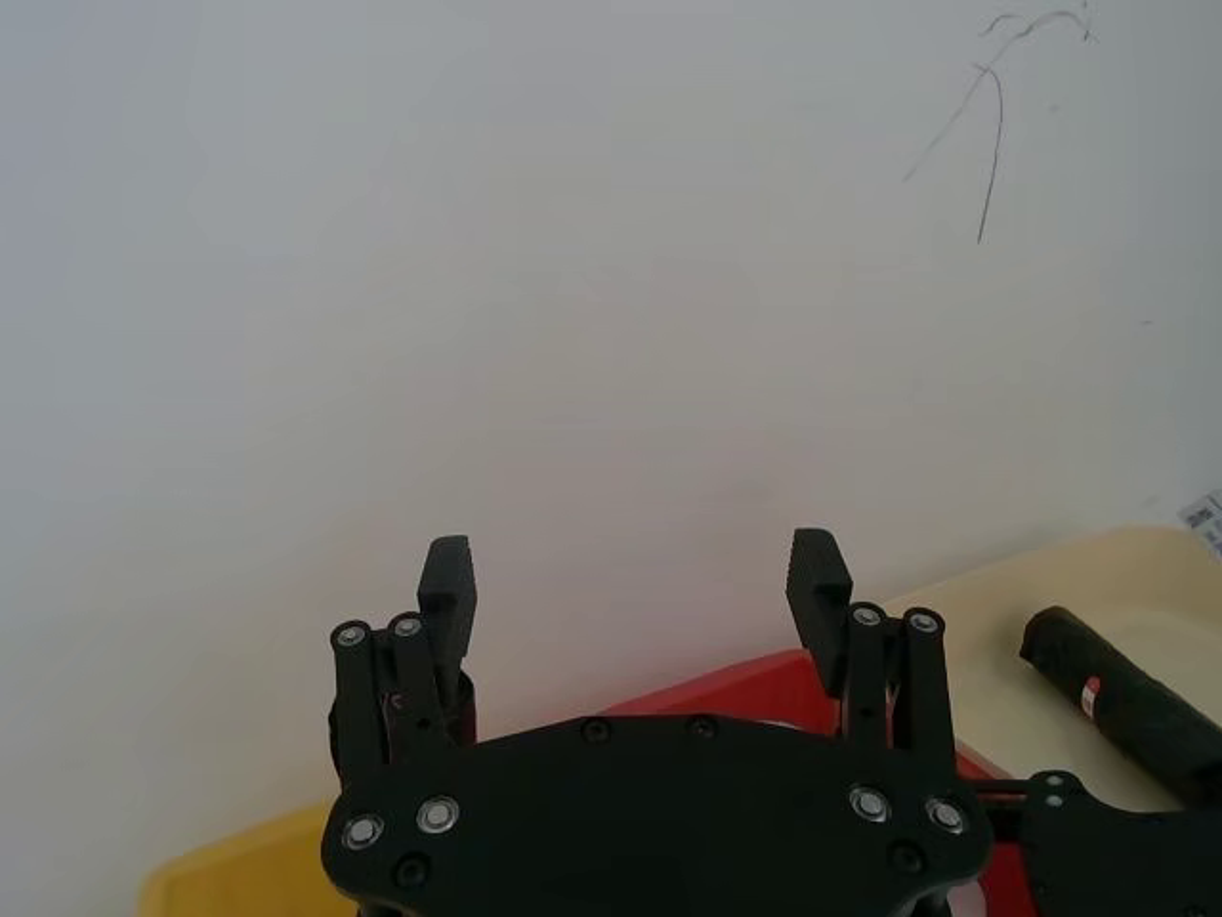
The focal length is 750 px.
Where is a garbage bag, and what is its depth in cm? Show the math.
Location: (1127, 698)
Edge pixels: (1105, 738), (1155, 678)
Span in pixels = sqrt((1155 - 1105)^2 + (738 - 678)^2) = 78 px
Real span ≈ 4.9 cm
Depth = focal length * real span / span in pixels = 750 * 4.9 / 78 = 47.1 cm
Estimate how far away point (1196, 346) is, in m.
0.604
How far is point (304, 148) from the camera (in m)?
0.306
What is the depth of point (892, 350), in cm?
48.5
